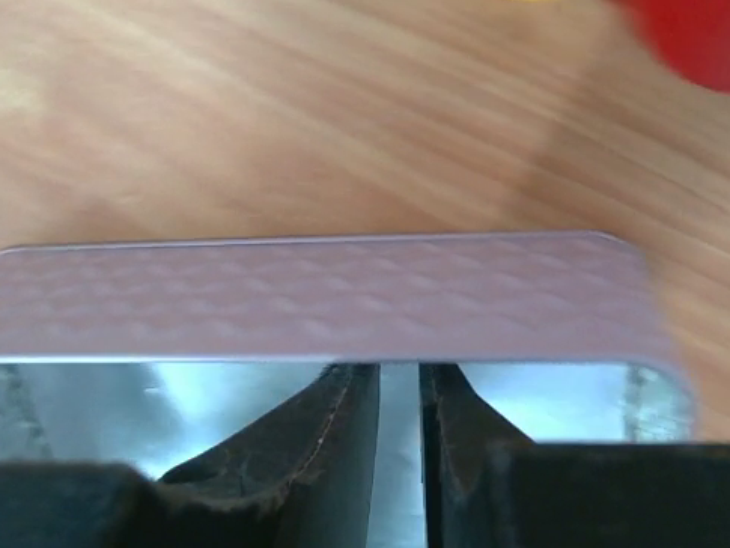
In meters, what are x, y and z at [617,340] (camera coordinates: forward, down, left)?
(0.110, 0.012, -0.044)

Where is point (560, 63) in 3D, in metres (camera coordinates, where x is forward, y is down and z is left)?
(0.131, -0.044, -0.041)

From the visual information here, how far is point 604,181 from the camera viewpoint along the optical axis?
14.0cm

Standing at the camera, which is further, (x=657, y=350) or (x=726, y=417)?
(x=726, y=417)

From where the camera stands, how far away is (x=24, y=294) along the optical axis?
148 mm

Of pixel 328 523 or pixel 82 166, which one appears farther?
pixel 82 166

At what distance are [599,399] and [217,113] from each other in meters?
0.117

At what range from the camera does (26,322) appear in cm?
13.7

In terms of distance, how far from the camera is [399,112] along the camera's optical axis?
0.466 feet

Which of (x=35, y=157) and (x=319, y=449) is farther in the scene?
(x=35, y=157)

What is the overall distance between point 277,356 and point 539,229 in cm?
6.9

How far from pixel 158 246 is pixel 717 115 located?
0.437 ft

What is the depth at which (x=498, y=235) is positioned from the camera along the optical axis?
15.0 centimetres

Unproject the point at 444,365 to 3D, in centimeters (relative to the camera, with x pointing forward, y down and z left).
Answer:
(11.8, 1.7, -1.5)

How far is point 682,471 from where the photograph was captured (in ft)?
0.106

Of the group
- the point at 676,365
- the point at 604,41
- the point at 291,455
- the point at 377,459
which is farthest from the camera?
the point at 377,459

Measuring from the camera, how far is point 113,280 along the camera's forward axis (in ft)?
0.494

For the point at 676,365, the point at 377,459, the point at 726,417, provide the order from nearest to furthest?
the point at 676,365, the point at 726,417, the point at 377,459

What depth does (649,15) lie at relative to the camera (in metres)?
0.096

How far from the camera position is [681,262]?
0.145 meters

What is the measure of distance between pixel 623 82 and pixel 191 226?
0.349 feet

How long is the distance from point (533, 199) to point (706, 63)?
53 millimetres
